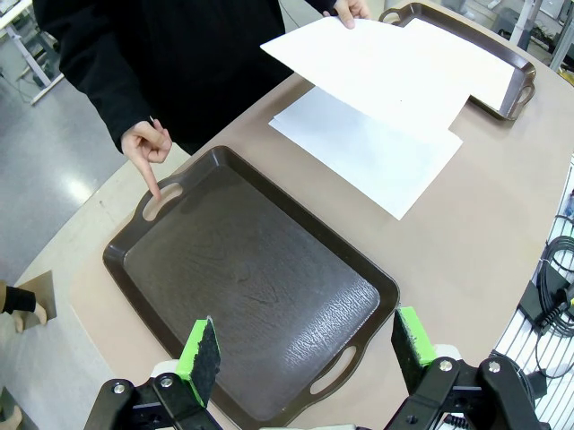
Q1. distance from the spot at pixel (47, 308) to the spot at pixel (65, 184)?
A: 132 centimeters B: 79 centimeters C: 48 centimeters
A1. B

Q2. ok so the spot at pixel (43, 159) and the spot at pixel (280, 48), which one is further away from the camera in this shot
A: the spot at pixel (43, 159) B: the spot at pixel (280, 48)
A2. A

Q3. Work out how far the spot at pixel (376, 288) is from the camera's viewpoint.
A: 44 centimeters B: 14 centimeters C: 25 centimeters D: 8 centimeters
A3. A

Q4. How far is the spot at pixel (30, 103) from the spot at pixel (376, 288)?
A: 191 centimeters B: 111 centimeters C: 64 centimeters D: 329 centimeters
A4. D

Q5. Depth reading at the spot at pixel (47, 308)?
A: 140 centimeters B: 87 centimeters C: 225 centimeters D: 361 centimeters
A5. A

